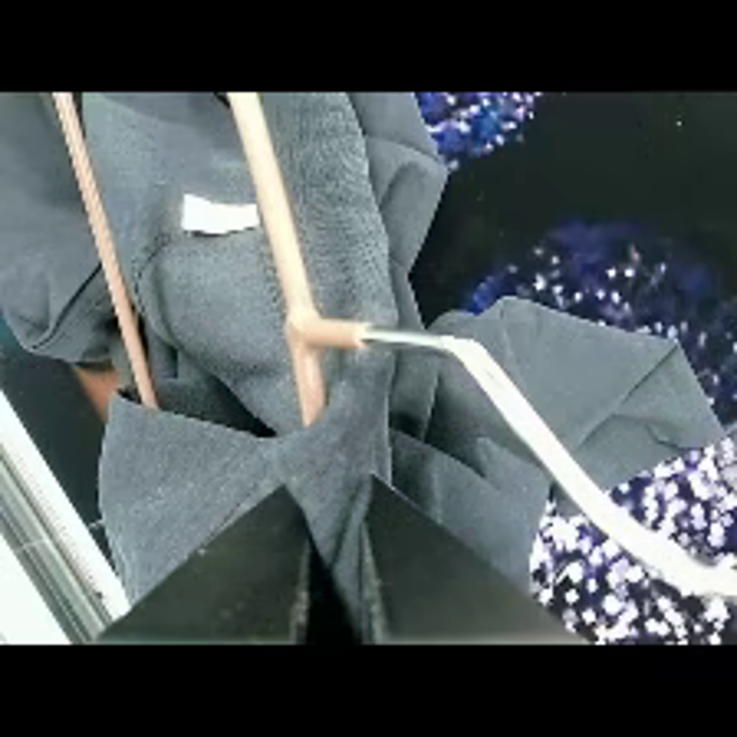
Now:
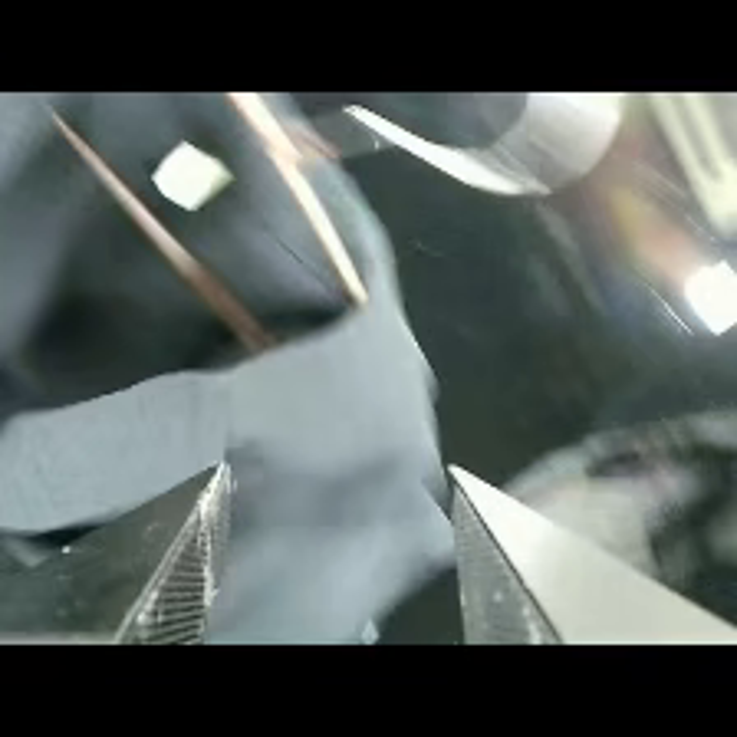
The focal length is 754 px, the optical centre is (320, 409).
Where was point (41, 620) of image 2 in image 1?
on the gripper
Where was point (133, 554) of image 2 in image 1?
on the gripper
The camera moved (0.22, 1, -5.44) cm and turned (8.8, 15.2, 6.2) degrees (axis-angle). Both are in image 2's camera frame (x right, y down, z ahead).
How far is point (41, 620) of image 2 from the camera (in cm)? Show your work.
In image 1: it moves with the camera, so can't triangulate
Depth: about 9.7 cm
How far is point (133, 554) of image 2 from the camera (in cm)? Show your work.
In image 1: it moves with the camera, so can't triangulate
Depth: about 11.6 cm
